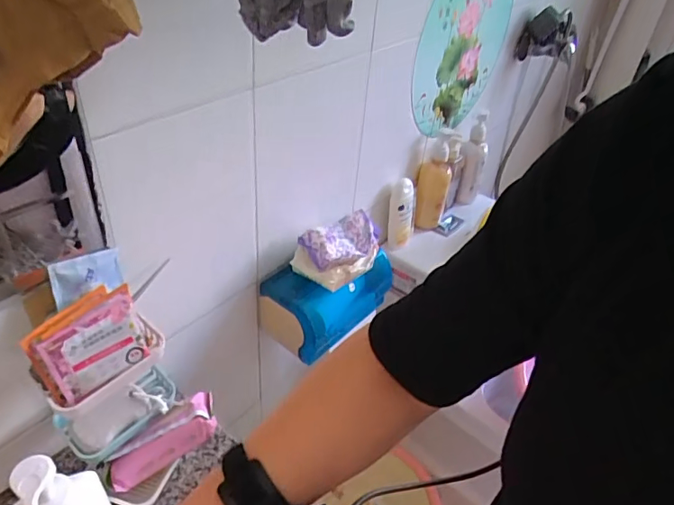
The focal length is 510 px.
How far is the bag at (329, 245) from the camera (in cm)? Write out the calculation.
Edges: (294, 271), (372, 222)
Actual span ~ 15.7 cm
Apparent span = sqrt((372 - 294)**2 + (271 - 222)**2) = 92 px
Depth = focal length * actual span / apparent span = 510 * 15.7 / 92 = 87.0 cm
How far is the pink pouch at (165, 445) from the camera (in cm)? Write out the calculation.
Edges: (110, 483), (212, 409)
Actual span ~ 15.7 cm
Apparent span = sqrt((212 - 110)**2 + (483 - 409)**2) = 126 px
Depth = focal length * actual span / apparent span = 510 * 15.7 / 126 = 63.5 cm
